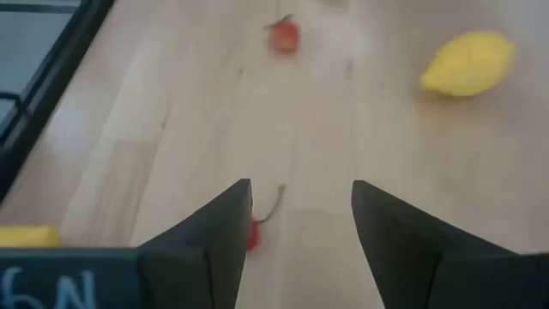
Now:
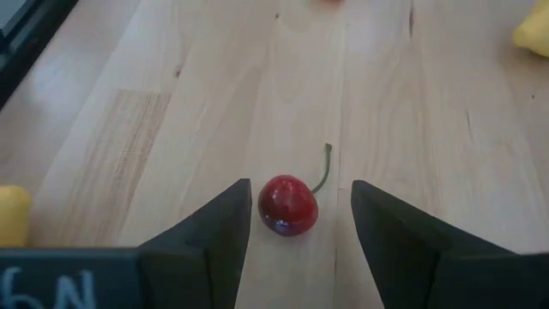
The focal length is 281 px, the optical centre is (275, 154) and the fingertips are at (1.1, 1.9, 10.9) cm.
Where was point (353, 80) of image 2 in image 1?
[302, 123]
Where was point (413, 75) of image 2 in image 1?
[348, 116]
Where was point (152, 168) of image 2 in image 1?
[146, 207]
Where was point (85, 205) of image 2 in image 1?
[97, 239]
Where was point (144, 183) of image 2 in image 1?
[141, 219]
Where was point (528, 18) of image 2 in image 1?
[431, 68]
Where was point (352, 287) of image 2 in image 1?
[304, 292]
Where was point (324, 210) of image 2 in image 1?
[277, 234]
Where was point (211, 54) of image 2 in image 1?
[190, 107]
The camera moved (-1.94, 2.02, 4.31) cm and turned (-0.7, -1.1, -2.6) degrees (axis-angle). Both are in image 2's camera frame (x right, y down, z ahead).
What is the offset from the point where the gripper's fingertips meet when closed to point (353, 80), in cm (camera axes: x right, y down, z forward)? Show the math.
Match in image 1: (302, 123)
Lens distortion: small
Corrected for the turn = (302, 123) rotated by (0.7, 1.1, 2.6) degrees = (309, 121)
Shift in x = 309 − 353 = -44 px
Pixels from centre = 309 − 275 = 34 px
Depth = (focal length × move right − pixels from centre × move ahead) / shift = (281 × (-1.94) − 34 × 4.31) / (-44) = (-545.14 − 146.54) / (-44) = -691.68 / (-44) = 15.7 cm
Right of the camera = (x − centre x) × depth / focal length = (353 − 275) × 15.7 / 281 = 4.4 cm
Down from the camera = (y − centre y) × depth / focal length = (80 − 154) × 15.7 / 281 = -4.1 cm
From the fingertips = (right, down, depth) − fingertips = (4.4, -4.1, 15.7) − (1.1, 1.9, 10.9) = (3.3, -6.0, 4.8) cm
Between the fingers? no
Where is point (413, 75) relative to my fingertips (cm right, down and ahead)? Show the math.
Match in image 1: (348, 116)
Lens distortion: small
Corrected for the turn = (348, 116) rotated by (0.7, 1.1, 2.6) degrees = (356, 116)
Shift in x = 356 − 413 = -57 px
Pixels from centre = 356 − 275 = 81 px
Depth = (focal length × move right − pixels from centre × move ahead) / shift = (281 × (-1.94) − 81 × 4.31) / (-57) = (-545.14 − 349.11) / (-57) = -894.25 / (-57) = 15.7 cm
Right of the camera = (x − centre x) × depth / focal length = (413 − 275) × 15.7 / 281 = 7.7 cm
Down from the camera = (y − centre y) × depth / focal length = (75 − 154) × 15.7 / 281 = -4.4 cm
From the fingertips = (right, down, depth) − fingertips = (7.7, -4.4, 15.7) − (1.1, 1.9, 10.9) = (6.6, -6.3, 4.8) cm
Between the fingers? no
